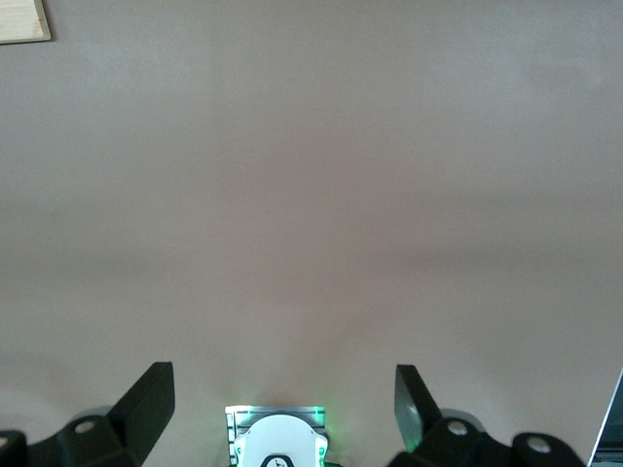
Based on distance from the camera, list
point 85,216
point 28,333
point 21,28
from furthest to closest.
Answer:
1. point 28,333
2. point 85,216
3. point 21,28

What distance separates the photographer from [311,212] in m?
0.614

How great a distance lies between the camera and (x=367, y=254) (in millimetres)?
640

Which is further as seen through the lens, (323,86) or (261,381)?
(261,381)

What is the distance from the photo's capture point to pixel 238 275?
0.649 metres

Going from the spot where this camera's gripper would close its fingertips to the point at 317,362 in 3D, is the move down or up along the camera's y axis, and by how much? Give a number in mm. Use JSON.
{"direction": "down", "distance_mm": 181}

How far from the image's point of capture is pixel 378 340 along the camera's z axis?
0.697 meters

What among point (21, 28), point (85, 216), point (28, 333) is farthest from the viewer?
point (28, 333)

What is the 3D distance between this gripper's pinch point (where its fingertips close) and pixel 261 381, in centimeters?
60.9

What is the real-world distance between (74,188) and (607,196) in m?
0.865

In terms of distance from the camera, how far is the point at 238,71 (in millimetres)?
542

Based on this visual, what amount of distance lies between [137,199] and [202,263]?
0.145 m

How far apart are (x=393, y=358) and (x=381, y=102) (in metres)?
0.460

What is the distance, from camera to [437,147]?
584mm

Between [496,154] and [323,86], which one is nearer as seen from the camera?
[323,86]

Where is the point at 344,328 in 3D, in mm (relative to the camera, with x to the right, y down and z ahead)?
(55, 170, 687)

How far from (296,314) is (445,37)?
49.9 centimetres

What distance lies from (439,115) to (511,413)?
24.28 inches

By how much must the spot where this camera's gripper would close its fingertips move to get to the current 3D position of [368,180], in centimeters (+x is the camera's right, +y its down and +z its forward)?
(9.7, -14.6, 43.5)

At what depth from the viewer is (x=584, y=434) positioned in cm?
78.4

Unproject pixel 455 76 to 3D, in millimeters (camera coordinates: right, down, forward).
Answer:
(207, -233, 550)

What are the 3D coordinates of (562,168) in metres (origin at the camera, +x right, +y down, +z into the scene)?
(0.398, -0.106, 0.598)

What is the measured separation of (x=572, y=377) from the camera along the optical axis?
73.5 centimetres

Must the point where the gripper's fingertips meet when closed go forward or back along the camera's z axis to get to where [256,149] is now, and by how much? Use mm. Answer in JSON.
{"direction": "forward", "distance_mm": 415}

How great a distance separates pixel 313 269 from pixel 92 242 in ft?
1.219

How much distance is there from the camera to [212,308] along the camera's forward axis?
26.31 inches

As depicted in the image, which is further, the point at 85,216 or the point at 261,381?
the point at 261,381
